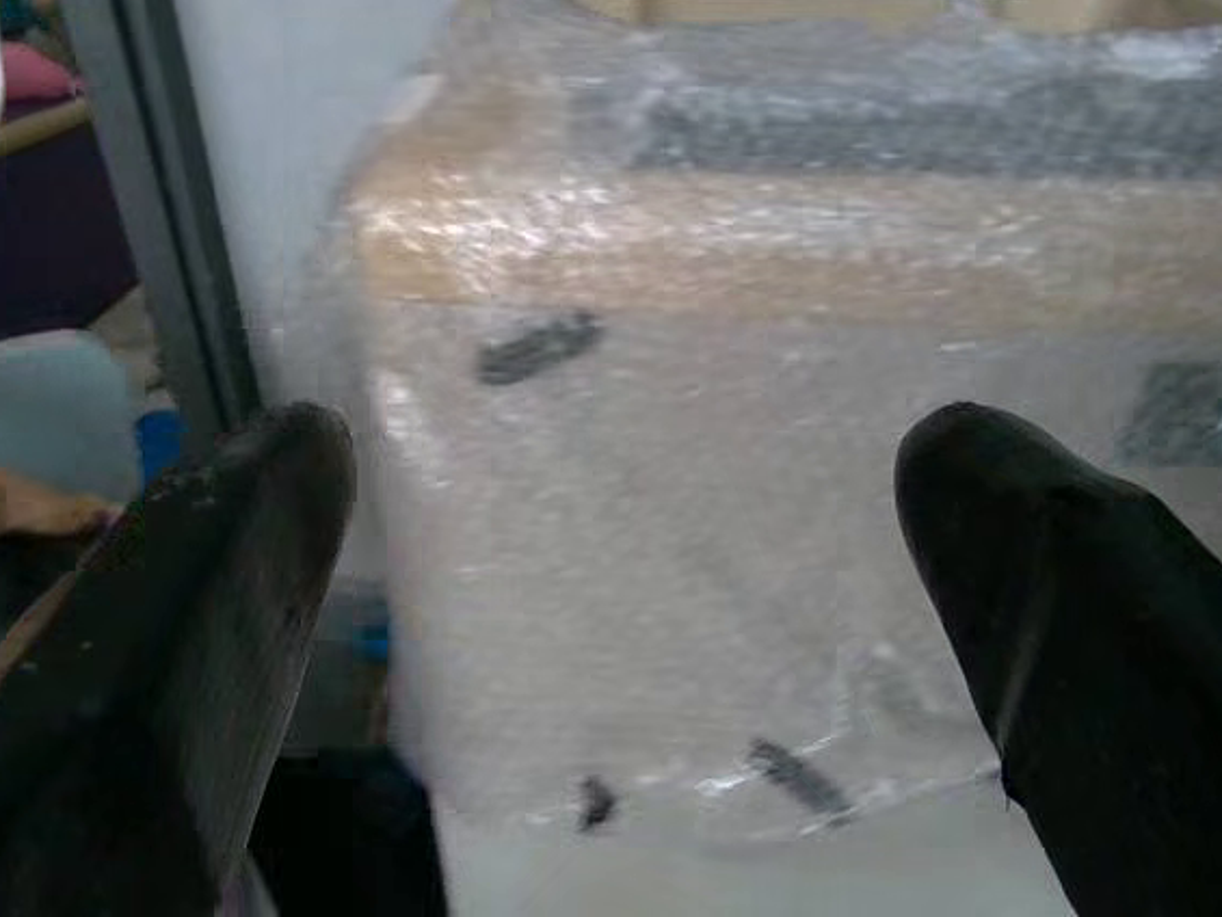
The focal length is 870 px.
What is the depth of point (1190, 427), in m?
0.35
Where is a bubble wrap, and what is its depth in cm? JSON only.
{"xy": [678, 267], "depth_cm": 33.5}
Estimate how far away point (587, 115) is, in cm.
35.7
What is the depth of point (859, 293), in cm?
33.1
